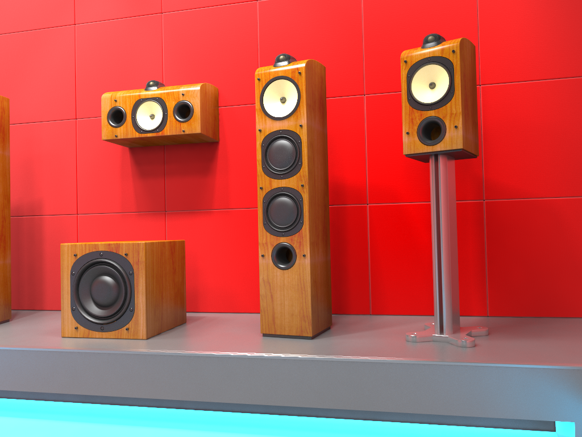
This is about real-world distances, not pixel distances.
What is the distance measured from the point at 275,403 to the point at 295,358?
0.15 meters

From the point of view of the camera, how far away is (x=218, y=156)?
8.06ft

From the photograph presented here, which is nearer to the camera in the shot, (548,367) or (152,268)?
(548,367)

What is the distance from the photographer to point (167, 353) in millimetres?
1640

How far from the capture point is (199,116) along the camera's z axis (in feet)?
7.33

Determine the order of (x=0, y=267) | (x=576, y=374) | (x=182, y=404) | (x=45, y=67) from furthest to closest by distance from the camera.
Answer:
(x=45, y=67)
(x=0, y=267)
(x=182, y=404)
(x=576, y=374)

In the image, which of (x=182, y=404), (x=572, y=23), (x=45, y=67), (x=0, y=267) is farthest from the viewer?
(x=45, y=67)

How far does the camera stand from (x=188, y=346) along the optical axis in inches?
68.2

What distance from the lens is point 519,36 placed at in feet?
7.08

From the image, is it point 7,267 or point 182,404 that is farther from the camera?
point 7,267

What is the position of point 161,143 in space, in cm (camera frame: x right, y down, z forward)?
(-63, -37, 246)

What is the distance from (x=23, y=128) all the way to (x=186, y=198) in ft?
3.37

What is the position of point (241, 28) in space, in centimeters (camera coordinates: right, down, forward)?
(-24, -92, 244)

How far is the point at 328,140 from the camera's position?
233 centimetres

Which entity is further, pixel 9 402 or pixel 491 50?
pixel 491 50

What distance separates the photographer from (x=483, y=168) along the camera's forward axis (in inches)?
85.9

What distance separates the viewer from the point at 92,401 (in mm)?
1924

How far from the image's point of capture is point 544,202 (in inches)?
83.6

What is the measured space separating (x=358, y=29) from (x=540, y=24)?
2.53 ft

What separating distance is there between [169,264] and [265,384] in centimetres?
72

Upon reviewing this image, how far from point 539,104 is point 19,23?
8.72 ft

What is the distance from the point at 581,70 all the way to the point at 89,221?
2.39 m

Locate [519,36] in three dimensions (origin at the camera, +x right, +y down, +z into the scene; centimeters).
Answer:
(98, -78, 216)
